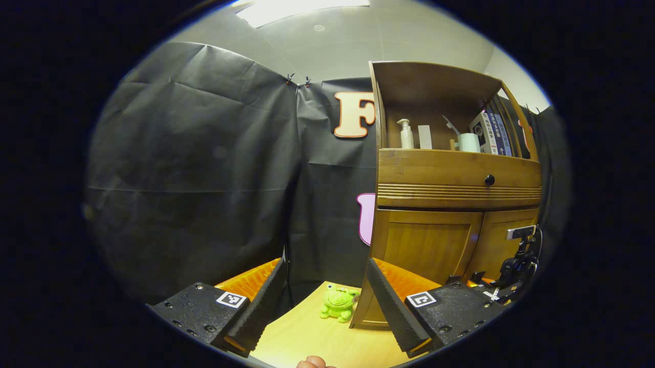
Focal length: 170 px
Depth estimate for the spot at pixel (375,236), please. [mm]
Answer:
Around 362 millimetres.
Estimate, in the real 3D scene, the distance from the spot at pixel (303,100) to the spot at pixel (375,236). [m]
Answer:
Around 0.858 metres.
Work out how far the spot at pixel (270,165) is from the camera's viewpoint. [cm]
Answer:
Around 58.0 centimetres.
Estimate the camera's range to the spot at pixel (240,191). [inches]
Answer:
Around 18.6 inches.
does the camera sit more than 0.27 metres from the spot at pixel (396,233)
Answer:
Yes.
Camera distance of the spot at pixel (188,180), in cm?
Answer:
Around 32.5 centimetres.
